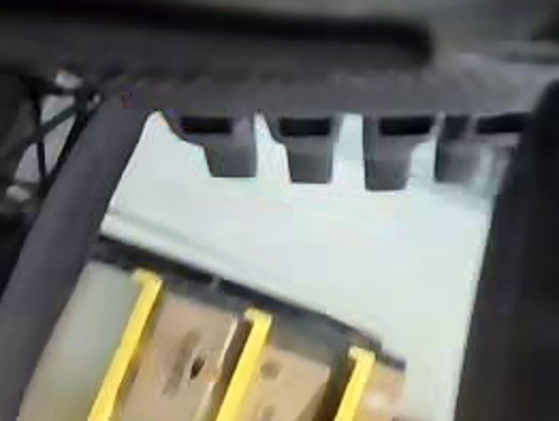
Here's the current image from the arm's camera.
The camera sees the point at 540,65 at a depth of 0.053 m.
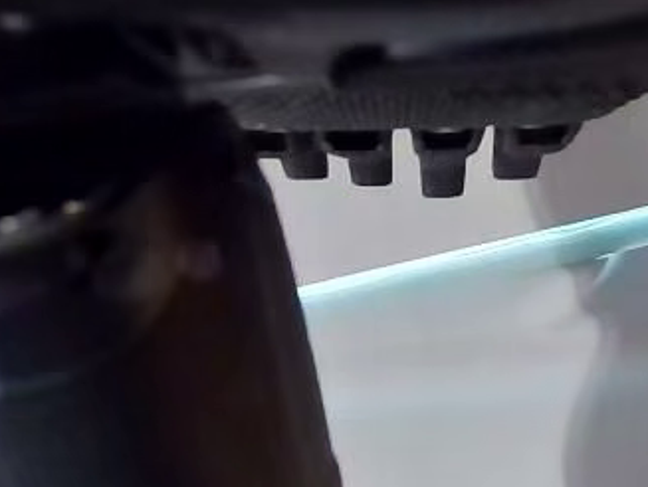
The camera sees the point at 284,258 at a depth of 0.078 m.
